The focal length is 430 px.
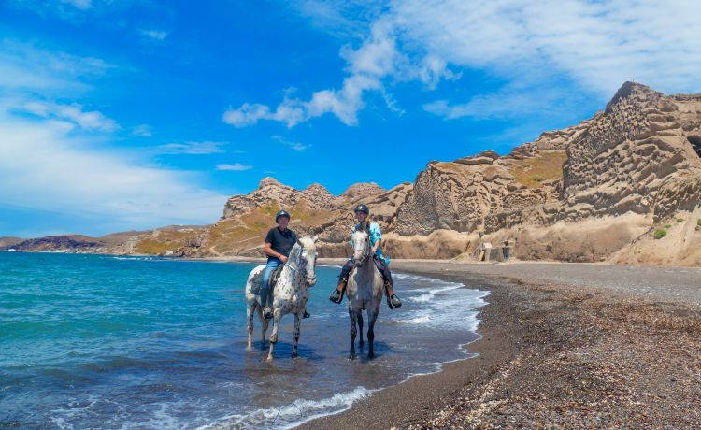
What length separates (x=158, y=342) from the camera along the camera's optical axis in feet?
39.6

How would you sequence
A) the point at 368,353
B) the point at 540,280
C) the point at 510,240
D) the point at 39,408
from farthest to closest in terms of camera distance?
the point at 510,240 > the point at 540,280 > the point at 368,353 > the point at 39,408

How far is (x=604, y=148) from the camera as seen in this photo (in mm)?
40875

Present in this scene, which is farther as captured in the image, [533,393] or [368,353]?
[368,353]

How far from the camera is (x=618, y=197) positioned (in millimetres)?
36406

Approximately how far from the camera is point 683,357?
673cm

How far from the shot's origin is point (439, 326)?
14398 millimetres

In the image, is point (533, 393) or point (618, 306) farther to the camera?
point (618, 306)

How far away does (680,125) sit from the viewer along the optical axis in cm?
3719

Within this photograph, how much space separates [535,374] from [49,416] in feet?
23.8

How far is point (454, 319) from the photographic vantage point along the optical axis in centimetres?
1586

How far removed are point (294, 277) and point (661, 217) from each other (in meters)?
32.0

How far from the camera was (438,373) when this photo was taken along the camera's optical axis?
8.45 m

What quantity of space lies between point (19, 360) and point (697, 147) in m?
48.8

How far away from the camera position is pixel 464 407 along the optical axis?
538 cm

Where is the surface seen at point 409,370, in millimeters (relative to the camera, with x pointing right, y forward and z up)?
(1214, 8867, -3184)

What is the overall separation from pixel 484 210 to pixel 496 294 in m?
44.0

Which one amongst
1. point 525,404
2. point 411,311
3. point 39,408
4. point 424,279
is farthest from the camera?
point 424,279

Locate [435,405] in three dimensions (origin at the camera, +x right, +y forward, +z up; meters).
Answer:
(1.18, 6.06, -2.66)

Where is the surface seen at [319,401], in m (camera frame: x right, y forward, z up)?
(-0.50, 6.97, -3.00)

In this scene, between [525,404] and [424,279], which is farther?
[424,279]

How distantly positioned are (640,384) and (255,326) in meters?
11.8

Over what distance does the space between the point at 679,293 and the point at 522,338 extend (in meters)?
8.30
